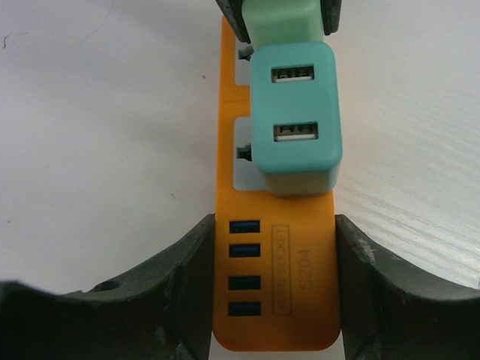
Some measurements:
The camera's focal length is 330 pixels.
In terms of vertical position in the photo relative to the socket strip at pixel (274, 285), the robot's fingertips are further up.
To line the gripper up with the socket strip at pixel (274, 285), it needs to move 0.1 cm to the left.
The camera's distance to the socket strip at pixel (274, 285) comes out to 12.1 cm.
